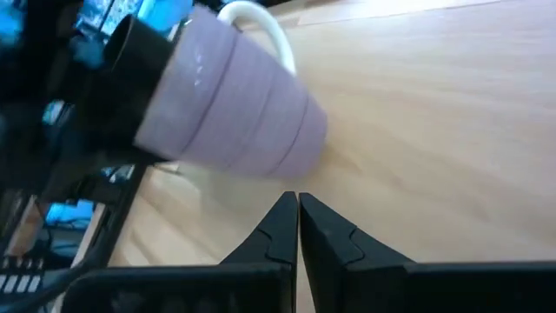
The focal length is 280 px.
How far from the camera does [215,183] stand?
377 mm

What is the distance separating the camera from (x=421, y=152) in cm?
20.2

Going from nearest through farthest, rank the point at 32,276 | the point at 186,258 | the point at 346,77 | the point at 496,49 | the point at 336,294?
1. the point at 336,294
2. the point at 496,49
3. the point at 346,77
4. the point at 186,258
5. the point at 32,276

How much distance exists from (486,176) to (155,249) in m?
0.425

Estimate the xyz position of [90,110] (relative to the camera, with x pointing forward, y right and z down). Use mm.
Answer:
(156, -103, -25)

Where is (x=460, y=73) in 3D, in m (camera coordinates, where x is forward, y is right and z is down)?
(0.203, 0.132, -0.059)

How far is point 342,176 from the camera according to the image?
0.241m

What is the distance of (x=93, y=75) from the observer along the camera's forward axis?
0.505ft

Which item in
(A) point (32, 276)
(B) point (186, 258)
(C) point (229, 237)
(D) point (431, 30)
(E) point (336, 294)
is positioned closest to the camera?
(E) point (336, 294)

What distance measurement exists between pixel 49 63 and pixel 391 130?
22.2cm

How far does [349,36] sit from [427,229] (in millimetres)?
202

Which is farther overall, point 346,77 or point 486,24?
point 346,77

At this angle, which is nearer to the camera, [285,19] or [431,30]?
[431,30]

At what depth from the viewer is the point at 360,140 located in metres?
0.240

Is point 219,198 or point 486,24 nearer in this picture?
point 486,24

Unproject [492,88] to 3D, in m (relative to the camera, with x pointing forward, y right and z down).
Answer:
(0.186, 0.142, -0.044)

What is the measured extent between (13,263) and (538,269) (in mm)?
1879

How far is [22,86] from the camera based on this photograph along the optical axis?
13.9 centimetres

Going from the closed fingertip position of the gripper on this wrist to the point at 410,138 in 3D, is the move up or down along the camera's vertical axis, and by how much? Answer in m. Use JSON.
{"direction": "up", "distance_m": 0.031}

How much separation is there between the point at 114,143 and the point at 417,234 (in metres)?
0.200

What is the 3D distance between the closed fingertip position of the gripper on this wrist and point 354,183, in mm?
132

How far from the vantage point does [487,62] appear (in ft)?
0.636

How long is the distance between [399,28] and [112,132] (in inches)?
9.68

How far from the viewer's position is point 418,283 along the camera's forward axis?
37 millimetres

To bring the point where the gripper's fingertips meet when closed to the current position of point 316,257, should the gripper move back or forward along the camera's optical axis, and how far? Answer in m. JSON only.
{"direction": "back", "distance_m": 0.027}

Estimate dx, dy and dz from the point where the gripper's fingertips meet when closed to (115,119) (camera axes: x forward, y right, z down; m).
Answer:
(0.054, -0.103, -0.039)

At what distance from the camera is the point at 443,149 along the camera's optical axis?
19.3cm
